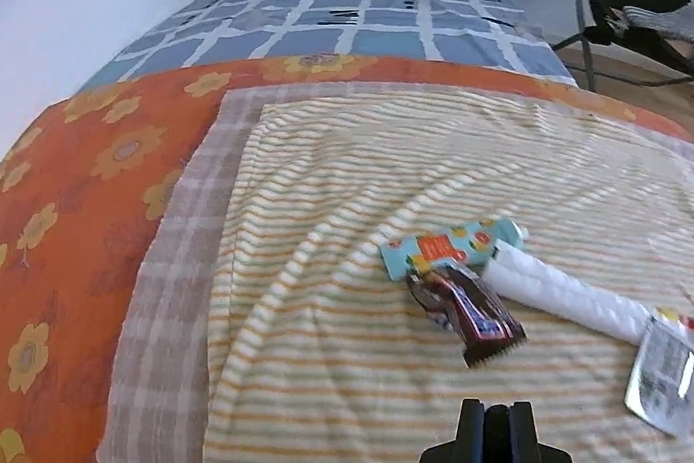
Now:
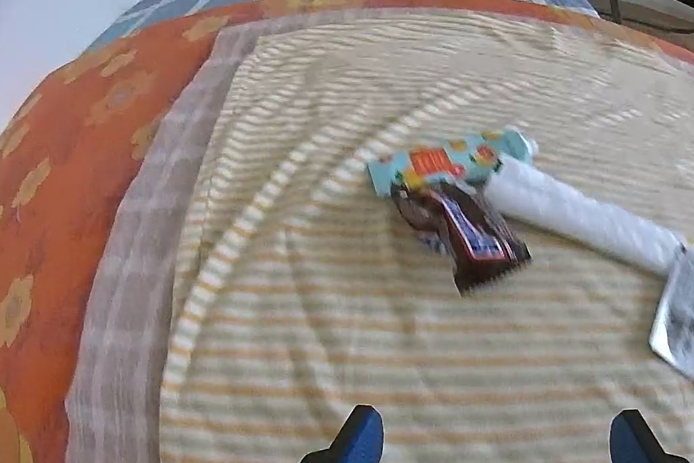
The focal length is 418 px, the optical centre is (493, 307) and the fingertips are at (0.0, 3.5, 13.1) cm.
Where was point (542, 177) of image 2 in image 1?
[533, 262]
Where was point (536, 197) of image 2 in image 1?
[529, 282]
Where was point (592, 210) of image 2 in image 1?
[576, 292]
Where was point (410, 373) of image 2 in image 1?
[429, 434]
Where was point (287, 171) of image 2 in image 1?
[307, 251]
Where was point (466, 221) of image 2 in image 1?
[471, 305]
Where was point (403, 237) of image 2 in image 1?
[416, 316]
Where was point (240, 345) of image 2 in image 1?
[277, 410]
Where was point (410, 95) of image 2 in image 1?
[413, 177]
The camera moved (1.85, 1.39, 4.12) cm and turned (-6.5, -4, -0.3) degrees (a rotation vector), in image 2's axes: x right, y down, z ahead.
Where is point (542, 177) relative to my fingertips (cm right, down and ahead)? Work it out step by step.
Match in image 1: (533, 262)
Lens distortion: too large to triangulate
Depth ≈ 24.1 cm
Right of the camera ≈ 3.0 cm
Down from the camera ≈ -7.8 cm
From the fingertips = (right, down, depth) − fingertips = (3.0, -7.8, 24.1) − (0.0, 3.5, 13.1) = (3.0, -11.3, 11.0) cm
Is that point where the fingertips would close? no
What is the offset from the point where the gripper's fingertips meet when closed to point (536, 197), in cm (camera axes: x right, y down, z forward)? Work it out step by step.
Match in image 1: (529, 282)
Lens distortion: small
Without the rotation = (529, 282) rotated by (6.5, 4, 0.3) degrees = (560, 234)
Shift in y = 234 − 197 = 37 px
Pixels from centre = 234 − 307 = -73 px
Depth = (focal length × move down − pixels from centre × move ahead) ÷ shift = (418 × 1.39 − (-73) × 4.12) ÷ 37 = (581.02 − (-300.76)) ÷ 37 = 881.78 ÷ 37 = 23.8 cm
Right of the camera = (x − centre x) × depth ÷ focal length = (536 − 493) × 23.8 ÷ 418 = 2.4 cm
Down from the camera = (y − centre y) × depth ÷ focal length = (197 − 307) × 23.8 ÷ 418 = -6.3 cm
From the fingertips = (right, down, depth) − fingertips = (2.4, -6.3, 23.8) − (0.0, 3.5, 13.1) = (2.4, -9.8, 10.7) cm
Is that point where the fingertips would close? no
